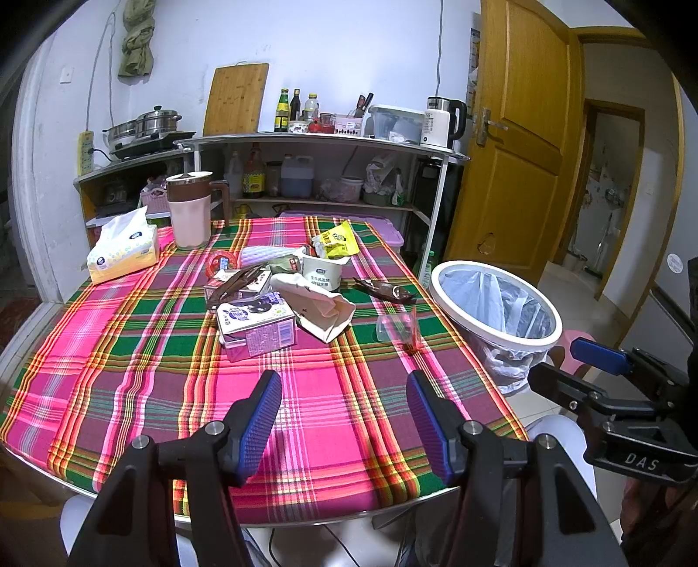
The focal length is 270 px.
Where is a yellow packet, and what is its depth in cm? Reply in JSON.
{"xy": [335, 243], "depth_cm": 30.7}
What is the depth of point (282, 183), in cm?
120.8
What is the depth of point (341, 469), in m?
0.165
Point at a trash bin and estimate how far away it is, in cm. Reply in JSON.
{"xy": [510, 323], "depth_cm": 47.1}
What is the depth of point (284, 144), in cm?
115.3
